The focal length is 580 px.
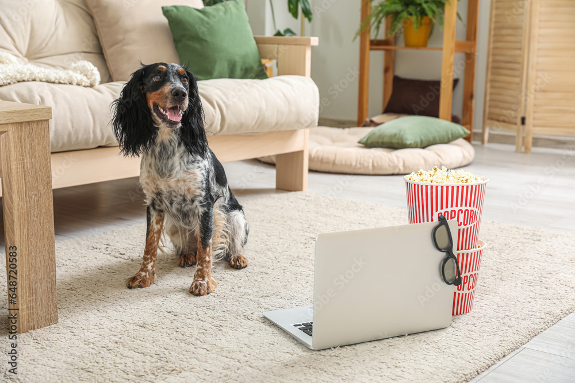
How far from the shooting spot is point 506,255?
1951 millimetres

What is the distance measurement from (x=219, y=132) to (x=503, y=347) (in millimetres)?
1470

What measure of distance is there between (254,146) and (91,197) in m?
0.83

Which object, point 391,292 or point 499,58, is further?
point 499,58

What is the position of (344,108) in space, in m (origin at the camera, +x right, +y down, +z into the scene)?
(0.51, -0.75, 5.24)

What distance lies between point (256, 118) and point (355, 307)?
1380 millimetres

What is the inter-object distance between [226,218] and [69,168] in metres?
0.62

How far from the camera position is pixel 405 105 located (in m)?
4.58

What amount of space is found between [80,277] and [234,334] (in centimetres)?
61

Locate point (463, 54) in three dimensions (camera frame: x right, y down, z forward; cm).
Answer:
(139, -109, 462)

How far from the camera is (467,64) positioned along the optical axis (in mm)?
4582

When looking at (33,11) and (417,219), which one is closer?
(417,219)

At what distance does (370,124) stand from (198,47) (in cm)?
202

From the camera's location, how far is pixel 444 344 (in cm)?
132

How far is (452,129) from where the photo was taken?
12.3 feet

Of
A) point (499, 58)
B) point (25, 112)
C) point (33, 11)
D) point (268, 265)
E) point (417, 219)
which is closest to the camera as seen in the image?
point (25, 112)

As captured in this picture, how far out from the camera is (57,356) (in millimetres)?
1236

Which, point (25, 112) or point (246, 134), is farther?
point (246, 134)

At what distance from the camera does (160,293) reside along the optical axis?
1610 mm

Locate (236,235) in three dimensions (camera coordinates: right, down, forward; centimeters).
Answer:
(-16, 14, 183)

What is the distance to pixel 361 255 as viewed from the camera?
4.13 feet

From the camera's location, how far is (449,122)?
12.5 ft

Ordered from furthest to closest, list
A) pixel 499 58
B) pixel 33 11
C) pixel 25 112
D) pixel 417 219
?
pixel 499 58, pixel 33 11, pixel 417 219, pixel 25 112
